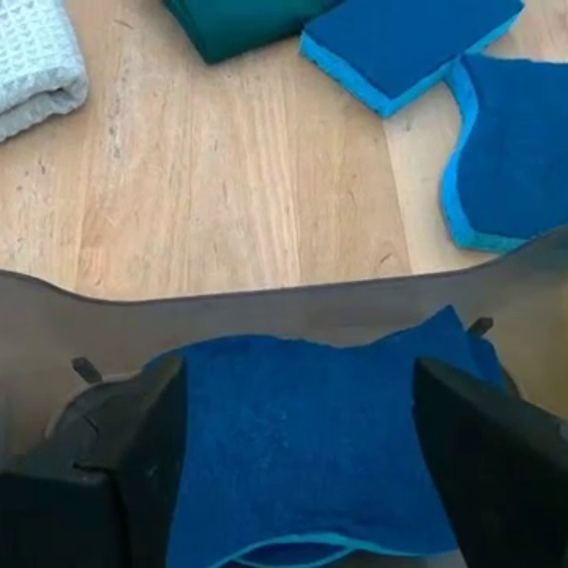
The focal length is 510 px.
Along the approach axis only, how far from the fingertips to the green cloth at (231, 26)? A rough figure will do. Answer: 19 centimeters
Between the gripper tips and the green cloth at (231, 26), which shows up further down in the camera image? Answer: The gripper tips
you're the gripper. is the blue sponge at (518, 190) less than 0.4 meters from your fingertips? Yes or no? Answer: Yes
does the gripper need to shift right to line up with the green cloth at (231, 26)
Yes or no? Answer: No
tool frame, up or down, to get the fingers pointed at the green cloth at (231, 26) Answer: Up
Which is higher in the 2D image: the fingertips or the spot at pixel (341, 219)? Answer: The spot at pixel (341, 219)
